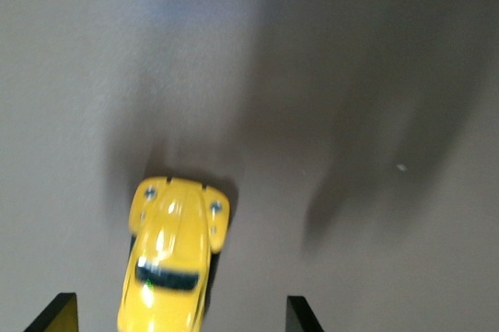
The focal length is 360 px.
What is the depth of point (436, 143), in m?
0.16
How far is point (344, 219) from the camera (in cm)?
17.8
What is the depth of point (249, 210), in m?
0.18
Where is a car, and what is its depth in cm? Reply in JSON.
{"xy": [168, 264], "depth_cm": 15.8}
